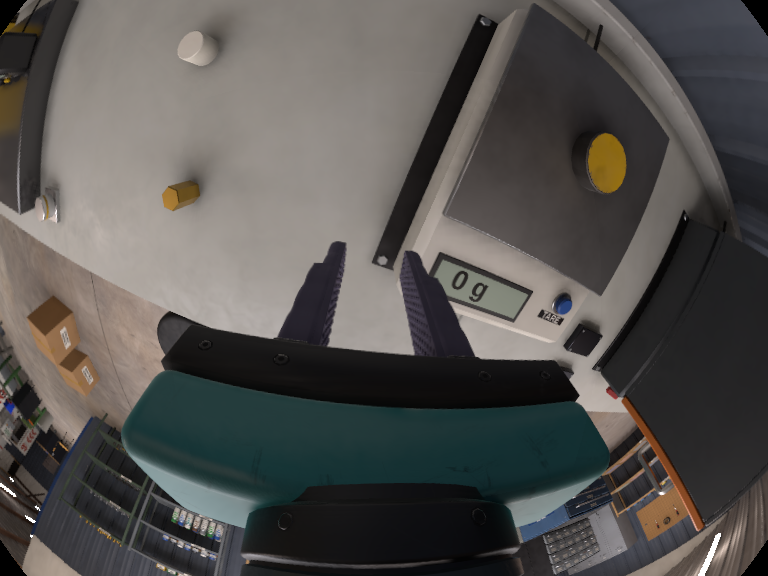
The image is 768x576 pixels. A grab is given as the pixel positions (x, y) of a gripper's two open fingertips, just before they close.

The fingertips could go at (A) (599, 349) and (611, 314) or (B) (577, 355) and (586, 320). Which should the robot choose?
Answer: B

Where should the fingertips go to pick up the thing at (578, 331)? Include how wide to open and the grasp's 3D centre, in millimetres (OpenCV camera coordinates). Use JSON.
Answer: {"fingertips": [[570, 355], [594, 321]], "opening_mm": 85, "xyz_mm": [387, 99, 437]}

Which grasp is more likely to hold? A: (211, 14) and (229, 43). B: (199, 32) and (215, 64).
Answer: B

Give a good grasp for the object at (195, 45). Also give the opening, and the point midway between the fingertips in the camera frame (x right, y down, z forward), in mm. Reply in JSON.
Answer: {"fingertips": [[190, 71], [217, 31]], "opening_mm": 61, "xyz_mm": [-223, -293, 198]}

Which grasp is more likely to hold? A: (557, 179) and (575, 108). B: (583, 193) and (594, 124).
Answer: B

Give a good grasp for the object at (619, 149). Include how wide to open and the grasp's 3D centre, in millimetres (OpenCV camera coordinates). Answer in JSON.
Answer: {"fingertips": [[592, 201], [594, 120]], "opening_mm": 85, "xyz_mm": [212, -128, 201]}

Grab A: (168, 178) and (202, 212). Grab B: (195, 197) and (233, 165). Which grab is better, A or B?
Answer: A

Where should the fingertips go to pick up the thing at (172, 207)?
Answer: [[181, 174], [189, 212]]

